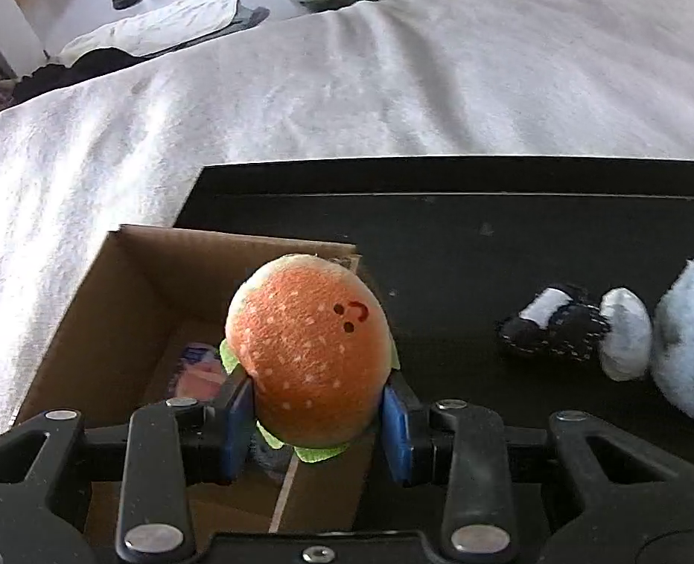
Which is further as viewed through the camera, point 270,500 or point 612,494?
point 270,500

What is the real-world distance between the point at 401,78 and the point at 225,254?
265mm

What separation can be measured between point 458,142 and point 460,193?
2.28 inches

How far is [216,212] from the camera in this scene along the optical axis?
1.340 feet

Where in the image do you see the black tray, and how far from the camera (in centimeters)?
(453, 231), 35.0 centimeters

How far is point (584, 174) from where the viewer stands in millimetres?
327

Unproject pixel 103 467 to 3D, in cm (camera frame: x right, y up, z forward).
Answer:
(-4.2, -3.3, 8.6)

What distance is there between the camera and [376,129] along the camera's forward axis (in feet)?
1.405

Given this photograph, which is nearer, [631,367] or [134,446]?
[134,446]

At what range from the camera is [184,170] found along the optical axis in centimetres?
45.2

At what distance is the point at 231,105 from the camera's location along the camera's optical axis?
49.6cm

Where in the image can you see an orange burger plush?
(308, 343)

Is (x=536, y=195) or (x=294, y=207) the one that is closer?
(x=536, y=195)

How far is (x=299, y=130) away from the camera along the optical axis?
0.451m

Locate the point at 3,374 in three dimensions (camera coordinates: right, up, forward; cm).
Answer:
(-26.6, -7.6, 36.8)

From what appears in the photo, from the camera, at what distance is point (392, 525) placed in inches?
10.12

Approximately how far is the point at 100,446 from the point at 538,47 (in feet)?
1.534

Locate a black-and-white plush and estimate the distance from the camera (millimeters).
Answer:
(550, 332), 270 millimeters

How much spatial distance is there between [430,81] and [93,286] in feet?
1.042

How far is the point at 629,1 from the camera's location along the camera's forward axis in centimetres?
44.0

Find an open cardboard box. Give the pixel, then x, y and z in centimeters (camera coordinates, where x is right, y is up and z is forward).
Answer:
[156,291], at (-11.4, -0.6, 31.9)
